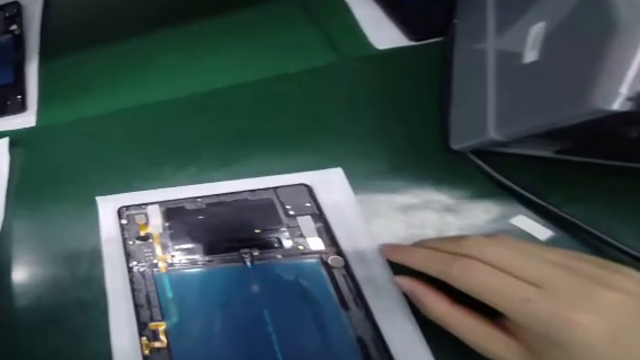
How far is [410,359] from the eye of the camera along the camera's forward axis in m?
0.31

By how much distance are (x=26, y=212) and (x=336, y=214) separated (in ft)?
0.86

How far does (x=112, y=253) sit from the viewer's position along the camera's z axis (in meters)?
0.28

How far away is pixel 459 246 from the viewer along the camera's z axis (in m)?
0.28

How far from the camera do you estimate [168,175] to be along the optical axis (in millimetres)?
319

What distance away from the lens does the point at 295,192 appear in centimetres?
33.0

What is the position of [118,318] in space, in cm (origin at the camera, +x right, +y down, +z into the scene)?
(-13.7, 14.6, 26.8)

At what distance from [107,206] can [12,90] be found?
0.732 ft

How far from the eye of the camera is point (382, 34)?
401mm

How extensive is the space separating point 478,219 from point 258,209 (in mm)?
142

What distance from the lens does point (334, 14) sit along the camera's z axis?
40.3cm

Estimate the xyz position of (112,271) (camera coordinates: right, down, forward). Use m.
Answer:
(-0.148, 0.105, 0.277)

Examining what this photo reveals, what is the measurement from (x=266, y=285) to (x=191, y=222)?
7.7 centimetres

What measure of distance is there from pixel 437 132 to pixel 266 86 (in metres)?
0.13

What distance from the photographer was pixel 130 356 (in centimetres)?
26.2

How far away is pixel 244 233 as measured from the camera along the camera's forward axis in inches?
12.20

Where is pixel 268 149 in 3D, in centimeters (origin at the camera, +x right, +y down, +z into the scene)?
(-3.6, -3.3, 34.1)
